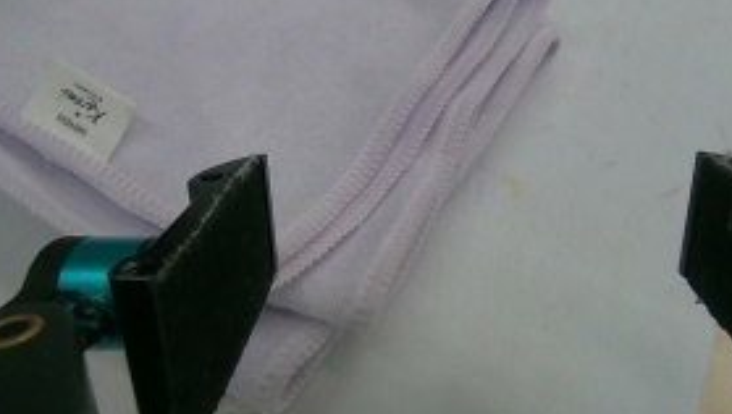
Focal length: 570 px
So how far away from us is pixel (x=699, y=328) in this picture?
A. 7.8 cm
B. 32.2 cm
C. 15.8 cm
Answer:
C.
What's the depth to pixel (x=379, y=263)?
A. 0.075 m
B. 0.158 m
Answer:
B.
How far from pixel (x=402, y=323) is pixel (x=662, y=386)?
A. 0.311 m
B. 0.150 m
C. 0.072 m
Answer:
C.
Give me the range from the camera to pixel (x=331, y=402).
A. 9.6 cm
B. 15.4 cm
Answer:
B.
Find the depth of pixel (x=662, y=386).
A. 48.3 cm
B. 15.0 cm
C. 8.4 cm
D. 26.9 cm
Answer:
B.
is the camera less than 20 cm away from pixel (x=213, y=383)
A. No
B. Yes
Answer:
B.
